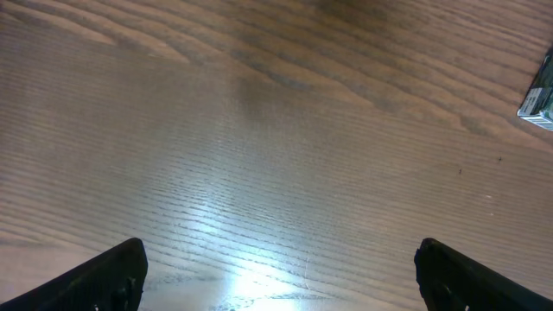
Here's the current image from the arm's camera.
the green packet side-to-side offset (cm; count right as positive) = 22.2
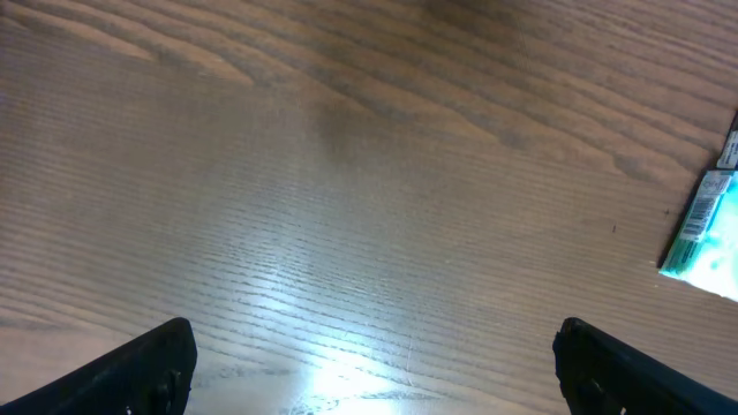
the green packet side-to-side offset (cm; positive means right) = 20.8
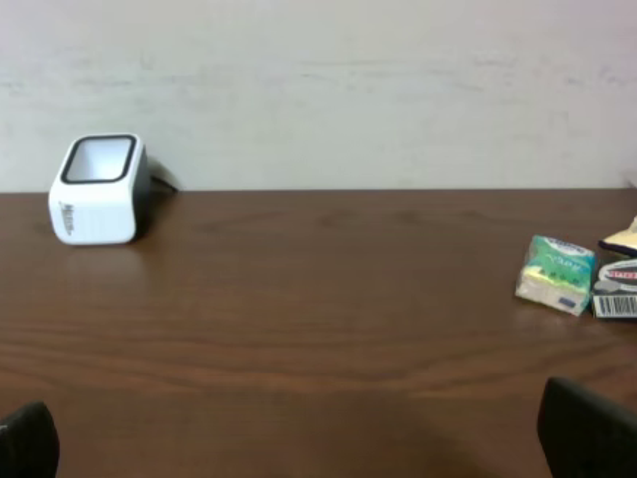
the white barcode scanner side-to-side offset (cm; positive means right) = -19.0
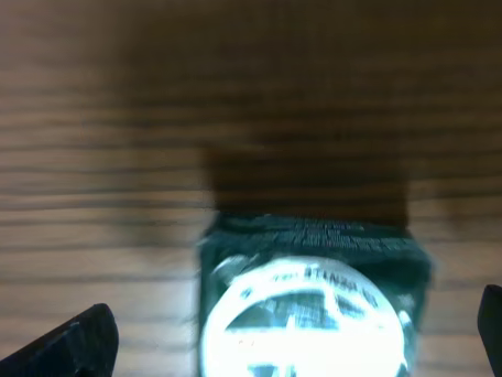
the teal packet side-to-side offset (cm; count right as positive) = 0.7
